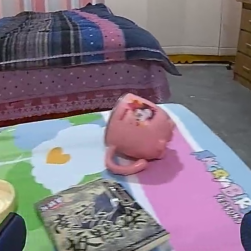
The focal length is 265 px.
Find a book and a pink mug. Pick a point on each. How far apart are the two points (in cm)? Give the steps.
Book: at (101, 231), depth ~ 23.3 cm
Pink mug: at (138, 132), depth ~ 31.5 cm
Offset in the image plane ~ 10.0 cm
Depth offset = 31.5 - 23.3 = 8.2 cm
Distance = sqrt(offset in the image plane**2 + depth offset**2) = sqrt(10.0**2 + 8.2**2) = 12.9 cm
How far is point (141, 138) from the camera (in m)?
0.317
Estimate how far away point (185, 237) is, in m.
0.243
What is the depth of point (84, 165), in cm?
33.9
